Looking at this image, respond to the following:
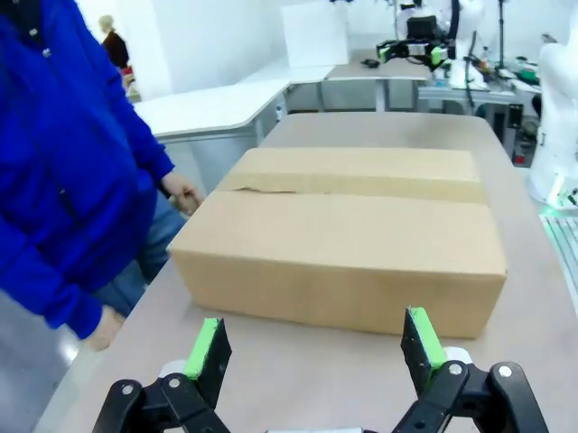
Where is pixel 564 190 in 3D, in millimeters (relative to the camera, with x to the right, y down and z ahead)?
(669, -75, 596)

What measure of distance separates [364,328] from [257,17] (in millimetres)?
2927

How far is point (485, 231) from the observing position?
0.970 ft

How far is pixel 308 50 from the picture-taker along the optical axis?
1.933 metres

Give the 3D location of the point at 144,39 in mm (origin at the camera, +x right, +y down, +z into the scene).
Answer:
(-902, -1133, 1683)

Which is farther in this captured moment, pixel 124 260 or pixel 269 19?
pixel 269 19

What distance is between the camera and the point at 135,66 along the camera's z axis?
182.8 cm

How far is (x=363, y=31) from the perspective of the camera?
255.0 cm

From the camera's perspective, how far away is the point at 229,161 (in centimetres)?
207.9

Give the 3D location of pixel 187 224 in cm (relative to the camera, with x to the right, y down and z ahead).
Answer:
(-12.0, 0.3, 37.4)

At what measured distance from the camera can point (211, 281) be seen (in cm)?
36.2

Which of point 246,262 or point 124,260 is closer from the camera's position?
point 246,262

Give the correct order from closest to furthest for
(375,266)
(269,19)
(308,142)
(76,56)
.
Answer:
(375,266), (76,56), (308,142), (269,19)

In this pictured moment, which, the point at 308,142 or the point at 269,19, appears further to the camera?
the point at 269,19

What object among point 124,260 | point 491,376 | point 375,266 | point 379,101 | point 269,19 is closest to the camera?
point 491,376

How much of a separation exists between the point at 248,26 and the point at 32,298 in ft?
8.815

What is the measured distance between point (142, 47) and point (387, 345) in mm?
2136

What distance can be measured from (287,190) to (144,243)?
386mm

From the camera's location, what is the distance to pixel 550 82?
0.529m

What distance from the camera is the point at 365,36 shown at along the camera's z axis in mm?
2584

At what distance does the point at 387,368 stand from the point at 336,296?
9.5 centimetres

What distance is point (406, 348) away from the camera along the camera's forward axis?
0.432 ft

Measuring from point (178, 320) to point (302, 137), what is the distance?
0.559 m
